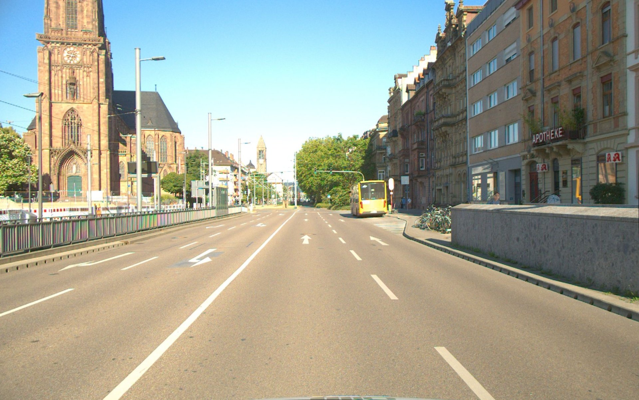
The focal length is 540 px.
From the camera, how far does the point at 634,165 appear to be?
26.7 metres

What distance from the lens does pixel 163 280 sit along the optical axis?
11.1 meters

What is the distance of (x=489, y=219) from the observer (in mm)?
15039

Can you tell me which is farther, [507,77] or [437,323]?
[507,77]

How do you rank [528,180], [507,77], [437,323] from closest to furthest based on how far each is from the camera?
[437,323] < [528,180] < [507,77]

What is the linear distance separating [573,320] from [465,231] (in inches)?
400

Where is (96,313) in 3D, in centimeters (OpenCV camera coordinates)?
(-335, 163, 787)

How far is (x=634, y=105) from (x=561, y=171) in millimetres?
8062

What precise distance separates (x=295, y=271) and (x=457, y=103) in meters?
48.8

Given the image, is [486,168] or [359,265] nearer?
[359,265]

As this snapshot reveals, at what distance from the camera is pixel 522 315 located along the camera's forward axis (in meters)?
7.59

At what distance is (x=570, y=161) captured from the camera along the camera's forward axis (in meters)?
33.0

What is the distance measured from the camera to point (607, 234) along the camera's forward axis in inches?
361

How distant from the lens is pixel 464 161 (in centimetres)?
5457

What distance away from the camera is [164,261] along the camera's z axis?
15.2 metres

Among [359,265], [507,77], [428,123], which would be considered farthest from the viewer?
[428,123]

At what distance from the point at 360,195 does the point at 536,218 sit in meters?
37.1

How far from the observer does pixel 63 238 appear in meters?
18.0

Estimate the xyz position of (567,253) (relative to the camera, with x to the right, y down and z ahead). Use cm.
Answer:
(477, 105, 1055)

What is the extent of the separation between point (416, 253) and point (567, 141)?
61.3 ft

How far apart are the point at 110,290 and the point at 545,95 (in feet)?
109

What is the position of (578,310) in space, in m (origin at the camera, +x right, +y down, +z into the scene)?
(3.77, 1.61, 8.00)
